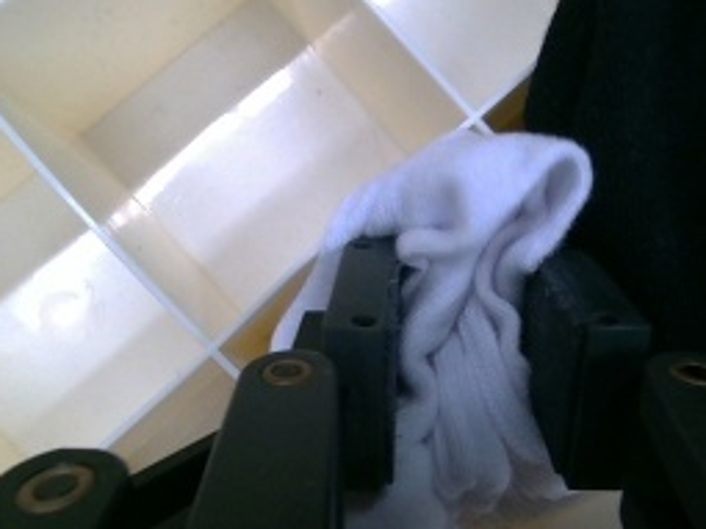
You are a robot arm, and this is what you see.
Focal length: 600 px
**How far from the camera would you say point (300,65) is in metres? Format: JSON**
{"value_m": 0.148}

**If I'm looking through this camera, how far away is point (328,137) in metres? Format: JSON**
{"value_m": 0.147}

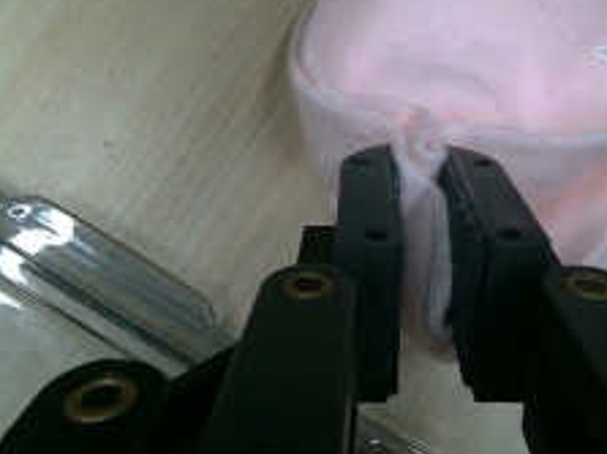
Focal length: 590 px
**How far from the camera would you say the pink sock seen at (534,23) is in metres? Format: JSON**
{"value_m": 0.108}

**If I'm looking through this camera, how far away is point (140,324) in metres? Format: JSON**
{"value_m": 0.115}

